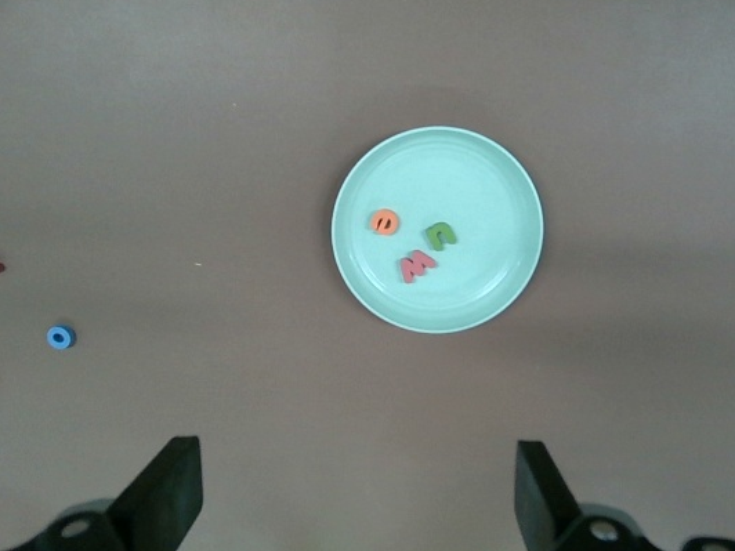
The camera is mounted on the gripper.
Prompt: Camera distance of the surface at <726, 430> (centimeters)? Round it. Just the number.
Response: 56

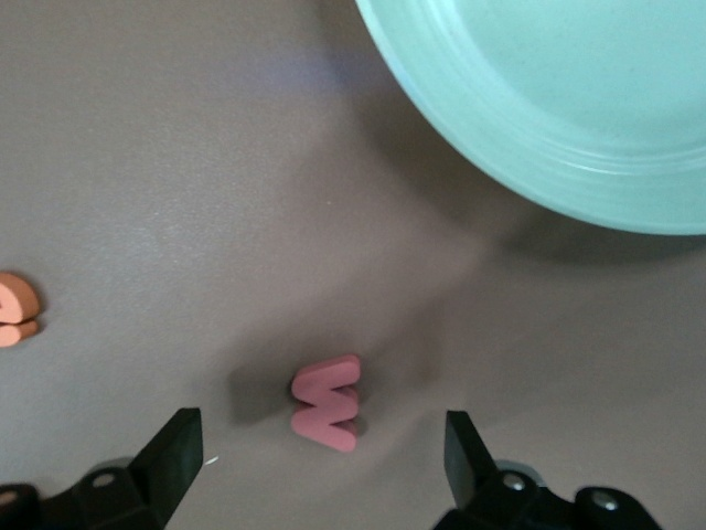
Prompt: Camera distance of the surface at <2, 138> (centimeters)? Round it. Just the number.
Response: 14

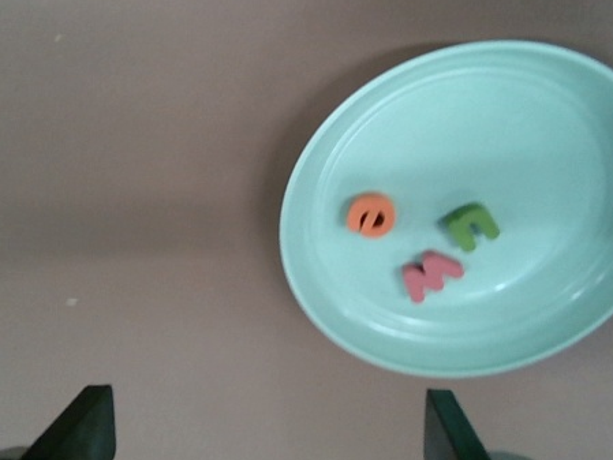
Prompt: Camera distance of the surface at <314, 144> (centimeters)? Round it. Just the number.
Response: 24

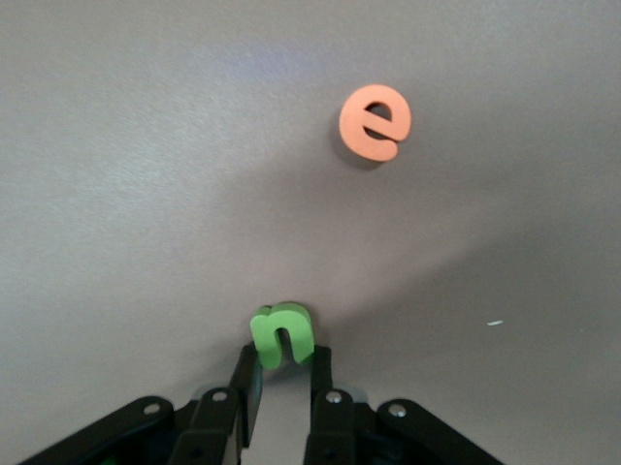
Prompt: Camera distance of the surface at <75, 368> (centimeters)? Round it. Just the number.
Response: 16

